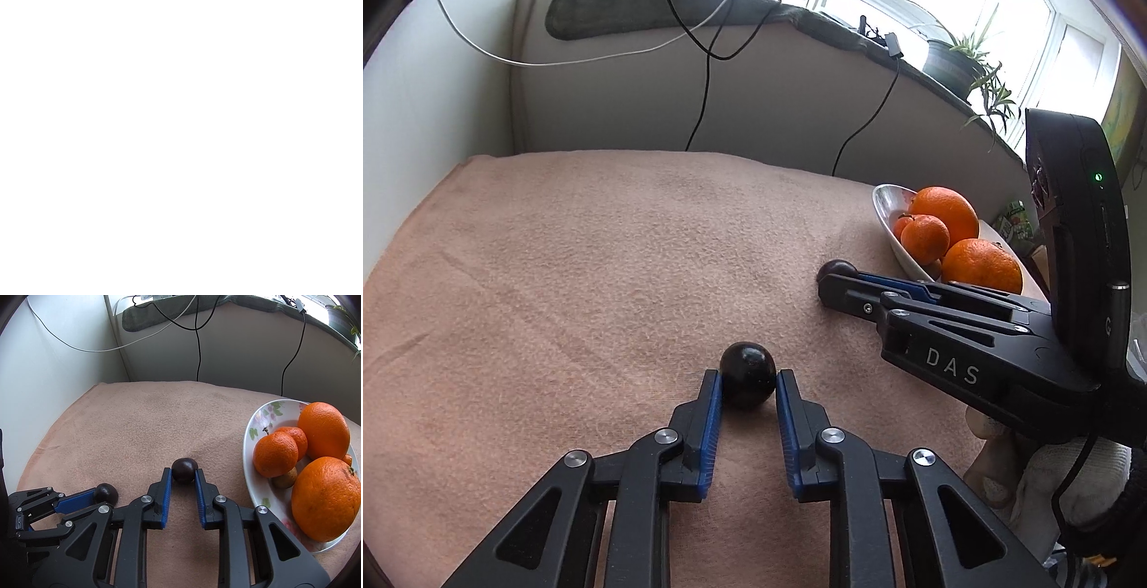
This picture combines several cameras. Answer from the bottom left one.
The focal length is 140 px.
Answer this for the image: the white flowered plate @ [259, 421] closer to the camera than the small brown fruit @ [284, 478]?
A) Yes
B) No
B
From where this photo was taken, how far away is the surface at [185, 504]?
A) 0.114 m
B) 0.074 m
A
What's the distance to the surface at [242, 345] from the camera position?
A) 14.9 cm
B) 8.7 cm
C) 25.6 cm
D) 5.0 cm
C
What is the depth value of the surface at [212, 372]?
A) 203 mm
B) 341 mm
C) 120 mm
B
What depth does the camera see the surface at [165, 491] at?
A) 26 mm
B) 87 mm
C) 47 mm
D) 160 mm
B
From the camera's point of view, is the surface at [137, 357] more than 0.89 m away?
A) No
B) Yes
A
